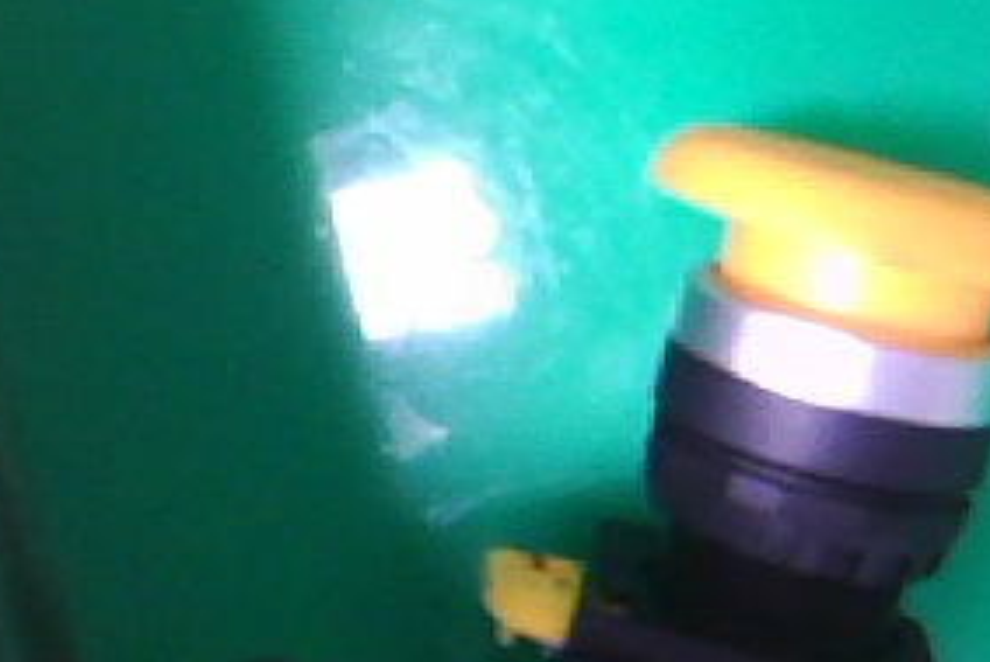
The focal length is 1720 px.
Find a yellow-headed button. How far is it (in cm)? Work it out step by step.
Location: (904, 253)
Edge pixels: (853, 329), (895, 166)
Span in the image = sqrt((895 - 853)^2 + (329 - 166)^2) = 168 px
Physical span: about 1.3 cm
Distance from the camera = focal length * physical span / span in the image = 1720 * 1.3 / 168 = 13.3 cm
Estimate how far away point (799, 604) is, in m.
0.132
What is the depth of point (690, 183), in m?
0.132
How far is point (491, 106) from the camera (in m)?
0.150
